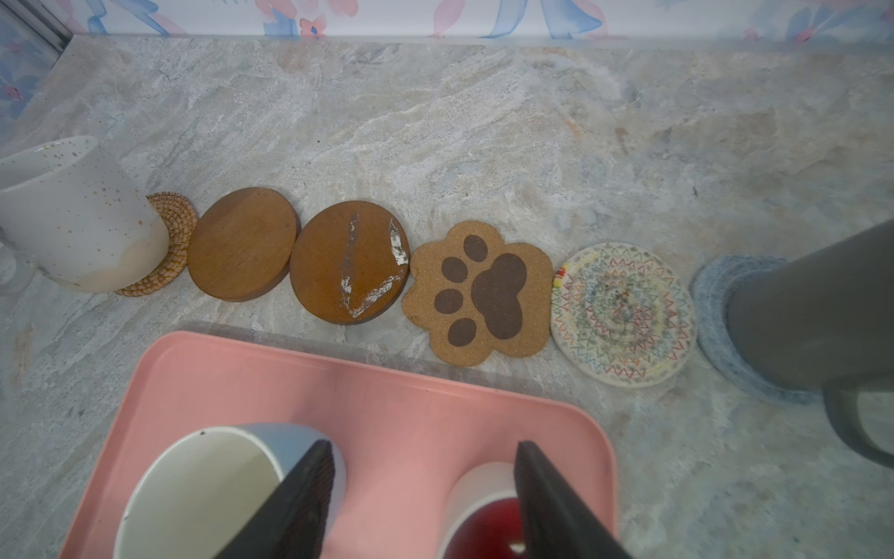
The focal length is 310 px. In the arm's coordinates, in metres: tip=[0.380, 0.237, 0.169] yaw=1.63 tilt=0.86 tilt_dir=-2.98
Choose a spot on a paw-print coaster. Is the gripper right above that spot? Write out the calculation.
Paw-print coaster: at (478, 296)
Where the gripper would land: (452, 433)
Gap right in the image ≈ 0.025 m
Gap up in the image ≈ 0.101 m
Image right, in the arm's axes = (cos(yaw), sin(yaw)) = (cos(1.63), sin(1.63)) = (-0.059, 0.998)
Image up, in the arm's axes = (-sin(yaw), cos(yaw)) = (-0.998, -0.059)
Move = gap right · image right + gap up · image up = 0.025 · (-0.059, 0.998) + 0.101 · (-0.998, -0.059) = (-0.102, 0.019) m
Target = tip + move = (0.380, 0.237) + (-0.102, 0.019) = (0.278, 0.256) m
Length of the move = √((-0.102)² + 0.019²) = 0.104 m
Lined up (within 0.02 m)? 0.104 ≥ 0.02, so no
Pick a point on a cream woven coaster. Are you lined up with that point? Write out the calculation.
Cream woven coaster: at (621, 314)
Where the gripper would land: (452, 433)
Gap right in the image ≈ 0.136 m
Gap up in the image ≈ 0.082 m
Image right, in the arm's axes = (cos(yaw), sin(yaw)) = (cos(1.63), sin(1.63)) = (-0.059, 0.998)
Image up, in the arm's axes = (-sin(yaw), cos(yaw)) = (-0.998, -0.059)
Move = gap right · image right + gap up · image up = 0.136 · (-0.059, 0.998) + 0.082 · (-0.998, -0.059) = (-0.090, 0.131) m
Target = tip + move = (0.380, 0.237) + (-0.090, 0.131) = (0.290, 0.368) m
Length of the move = √((-0.090)² + 0.131²) = 0.159 m
Lined up (within 0.02 m)? 0.159 ≥ 0.02, so no
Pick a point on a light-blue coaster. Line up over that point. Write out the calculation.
Light-blue coaster: at (710, 309)
Where the gripper would land: (452, 433)
Gap right in the image ≈ 0.201 m
Gap up in the image ≈ 0.083 m
Image right, in the arm's axes = (cos(yaw), sin(yaw)) = (cos(1.63), sin(1.63)) = (-0.059, 0.998)
Image up, in the arm's axes = (-sin(yaw), cos(yaw)) = (-0.998, -0.059)
Move = gap right · image right + gap up · image up = 0.201 · (-0.059, 0.998) + 0.083 · (-0.998, -0.059) = (-0.095, 0.196) m
Target = tip + move = (0.380, 0.237) + (-0.095, 0.196) = (0.285, 0.433) m
Length of the move = √((-0.095)² + 0.196²) = 0.218 m
Lined up to begin with (within 0.02 m)? 0.218 ≥ 0.02, so no
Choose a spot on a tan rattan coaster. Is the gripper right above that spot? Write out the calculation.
Tan rattan coaster: at (171, 233)
Where the gripper would land: (452, 433)
Gap right in the image ≈ -0.280 m
Gap up in the image ≈ 0.171 m
Image right, in the arm's axes = (cos(yaw), sin(yaw)) = (cos(1.63), sin(1.63)) = (-0.059, 0.998)
Image up, in the arm's axes = (-sin(yaw), cos(yaw)) = (-0.998, -0.059)
Move = gap right · image right + gap up · image up = -0.280 · (-0.059, 0.998) + 0.171 · (-0.998, -0.059) = (-0.154, -0.290) m
Target = tip + move = (0.380, 0.237) + (-0.154, -0.290) = (0.226, -0.053) m
Length of the move = √((-0.154)² + (-0.290)²) = 0.328 m
Lined up (within 0.02 m)? 0.328 ≥ 0.02, so no
